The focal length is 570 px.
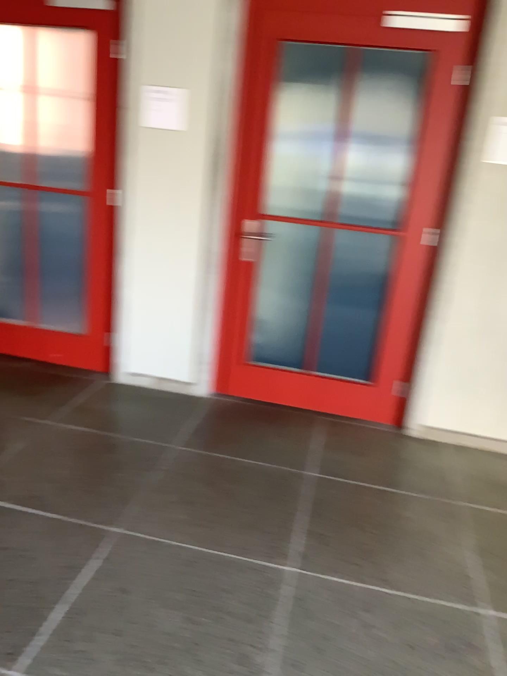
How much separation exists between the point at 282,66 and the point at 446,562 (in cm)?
285

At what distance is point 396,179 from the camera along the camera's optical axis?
2973mm

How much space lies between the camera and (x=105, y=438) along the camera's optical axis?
9.28ft

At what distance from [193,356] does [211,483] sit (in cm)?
103

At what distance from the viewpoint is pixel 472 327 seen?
2996mm

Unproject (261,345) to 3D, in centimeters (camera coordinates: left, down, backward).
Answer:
(-5, 7, -426)

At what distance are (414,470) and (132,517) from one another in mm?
1424

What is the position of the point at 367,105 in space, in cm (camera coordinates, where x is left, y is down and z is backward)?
(-57, -116, -286)

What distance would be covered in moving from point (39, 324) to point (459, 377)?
2574 mm

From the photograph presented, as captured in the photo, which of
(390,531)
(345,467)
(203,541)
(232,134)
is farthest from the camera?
(232,134)

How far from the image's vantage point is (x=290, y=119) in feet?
12.3

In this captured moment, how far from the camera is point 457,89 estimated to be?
2.76 meters

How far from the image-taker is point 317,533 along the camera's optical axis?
228 centimetres

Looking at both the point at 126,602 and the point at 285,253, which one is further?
the point at 285,253

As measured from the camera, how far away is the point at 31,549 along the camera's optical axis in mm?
2031

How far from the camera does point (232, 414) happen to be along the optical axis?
3.26 metres

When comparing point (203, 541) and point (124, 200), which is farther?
point (124, 200)

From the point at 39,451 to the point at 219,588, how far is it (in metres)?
1.17

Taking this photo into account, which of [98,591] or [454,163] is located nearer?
[98,591]

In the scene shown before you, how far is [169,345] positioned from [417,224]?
1.58 metres

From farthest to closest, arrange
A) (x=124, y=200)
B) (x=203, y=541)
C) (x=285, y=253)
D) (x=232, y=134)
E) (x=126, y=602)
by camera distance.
(x=285, y=253) → (x=124, y=200) → (x=232, y=134) → (x=203, y=541) → (x=126, y=602)

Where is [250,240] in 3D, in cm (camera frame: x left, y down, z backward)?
(2, -54, -320)

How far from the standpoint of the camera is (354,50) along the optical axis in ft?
9.18
